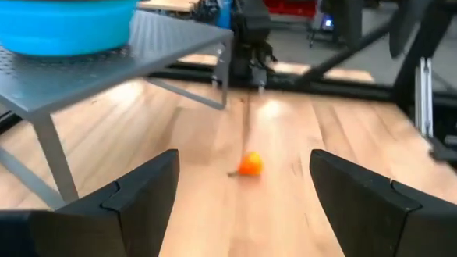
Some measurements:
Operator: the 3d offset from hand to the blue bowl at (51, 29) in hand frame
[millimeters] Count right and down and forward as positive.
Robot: -175, -54, +156
